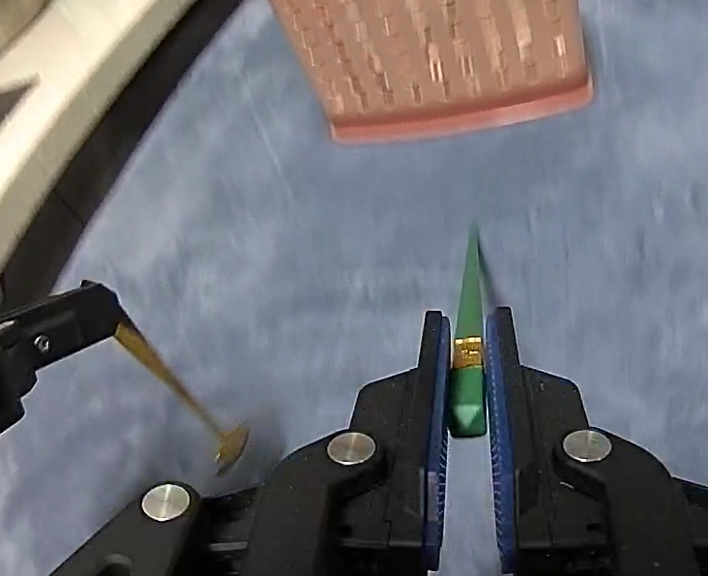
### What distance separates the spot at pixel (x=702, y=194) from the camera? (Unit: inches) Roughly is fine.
11 inches

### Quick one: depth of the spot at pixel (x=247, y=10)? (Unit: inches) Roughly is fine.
24 inches

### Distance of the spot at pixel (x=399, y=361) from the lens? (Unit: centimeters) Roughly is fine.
31 centimeters

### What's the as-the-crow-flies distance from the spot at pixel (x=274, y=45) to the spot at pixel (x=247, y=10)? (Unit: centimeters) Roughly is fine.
11 centimeters

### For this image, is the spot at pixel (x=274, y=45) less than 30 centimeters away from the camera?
no

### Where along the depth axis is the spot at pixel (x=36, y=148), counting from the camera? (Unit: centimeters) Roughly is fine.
49 centimeters

